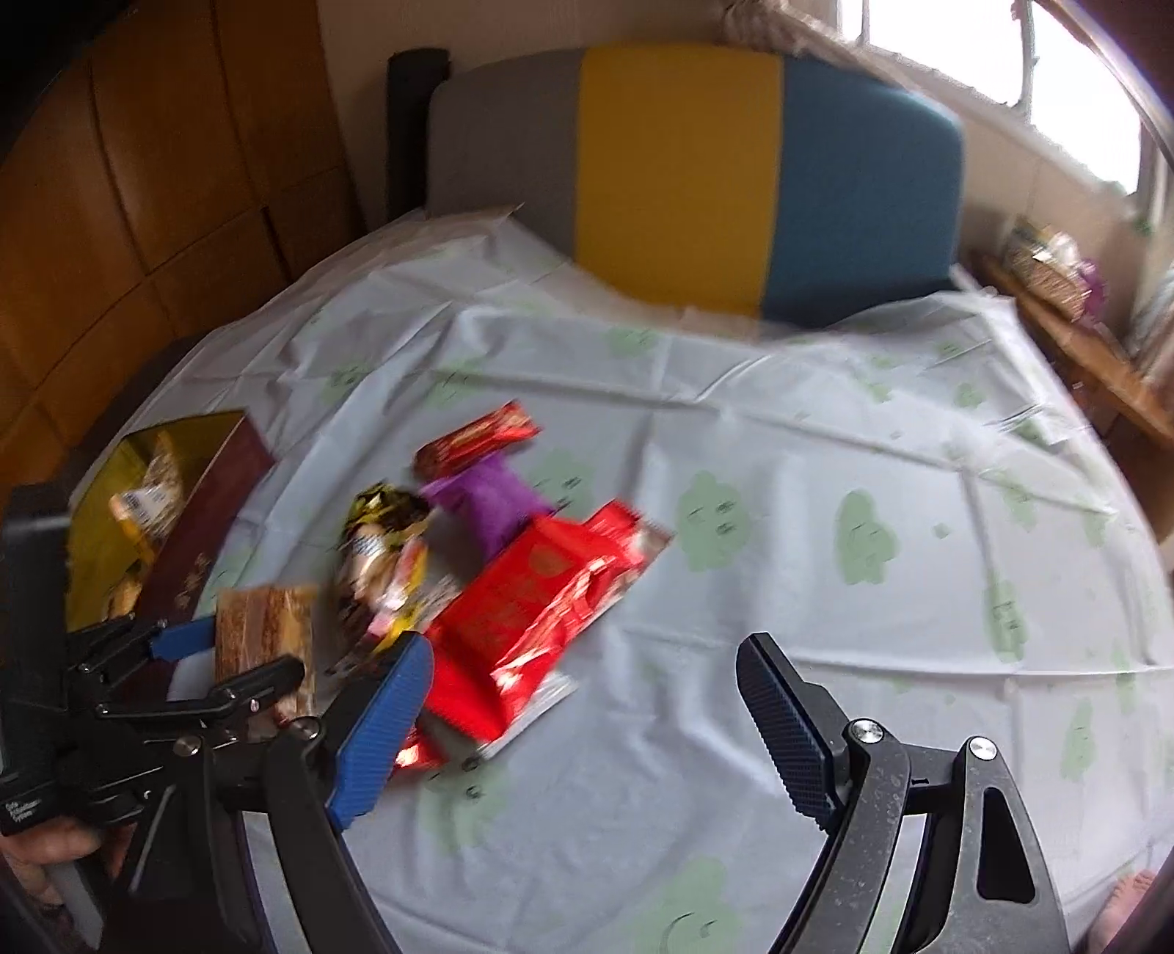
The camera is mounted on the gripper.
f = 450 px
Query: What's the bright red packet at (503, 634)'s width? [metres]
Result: The bright red packet at (503, 634): about 0.050 m.
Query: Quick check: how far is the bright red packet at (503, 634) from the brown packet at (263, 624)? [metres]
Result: 0.123 m or so.
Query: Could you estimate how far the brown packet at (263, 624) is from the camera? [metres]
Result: Approximately 0.175 m.
